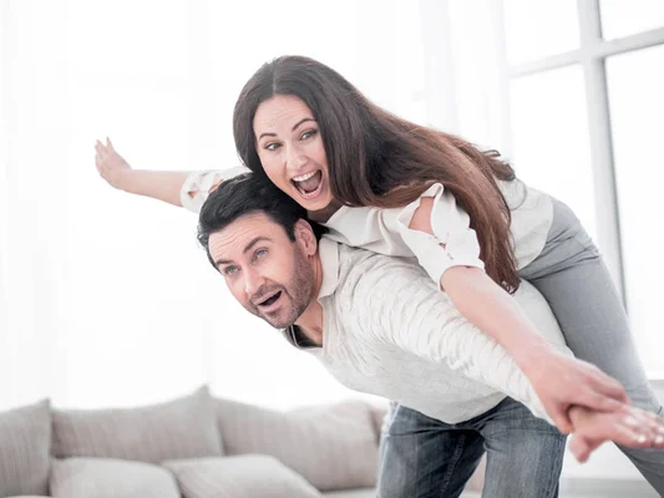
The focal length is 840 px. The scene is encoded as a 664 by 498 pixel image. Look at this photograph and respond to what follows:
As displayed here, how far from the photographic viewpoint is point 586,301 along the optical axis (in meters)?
1.89

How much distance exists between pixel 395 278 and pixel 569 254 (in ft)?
1.97

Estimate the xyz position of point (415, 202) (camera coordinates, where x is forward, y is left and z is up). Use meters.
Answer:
(1.50, -0.15, 0.08)

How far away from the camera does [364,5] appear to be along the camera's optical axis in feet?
13.9

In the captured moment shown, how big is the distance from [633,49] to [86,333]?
2709 millimetres

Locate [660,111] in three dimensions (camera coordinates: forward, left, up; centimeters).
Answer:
(347, -136, 57)

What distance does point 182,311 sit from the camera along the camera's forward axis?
4249 mm

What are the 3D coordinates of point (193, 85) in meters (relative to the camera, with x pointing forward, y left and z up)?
(4.37, 0.72, 0.85)

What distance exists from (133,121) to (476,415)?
2771mm

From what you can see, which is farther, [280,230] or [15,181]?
[15,181]

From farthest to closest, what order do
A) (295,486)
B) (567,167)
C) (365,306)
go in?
(567,167), (295,486), (365,306)

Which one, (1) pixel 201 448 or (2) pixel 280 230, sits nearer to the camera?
(2) pixel 280 230

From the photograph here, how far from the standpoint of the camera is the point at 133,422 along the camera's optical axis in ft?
11.0

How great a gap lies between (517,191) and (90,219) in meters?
2.56

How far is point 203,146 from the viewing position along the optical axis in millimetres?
4371

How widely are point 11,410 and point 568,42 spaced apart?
2.77m

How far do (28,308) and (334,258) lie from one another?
2.41 m

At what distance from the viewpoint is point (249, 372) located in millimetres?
4433

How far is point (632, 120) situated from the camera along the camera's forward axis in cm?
354

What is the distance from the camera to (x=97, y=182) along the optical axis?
3.97 m

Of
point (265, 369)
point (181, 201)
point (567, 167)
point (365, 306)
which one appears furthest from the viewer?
point (265, 369)

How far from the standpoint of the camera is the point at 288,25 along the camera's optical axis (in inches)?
176

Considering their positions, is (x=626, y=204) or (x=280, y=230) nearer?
(x=280, y=230)
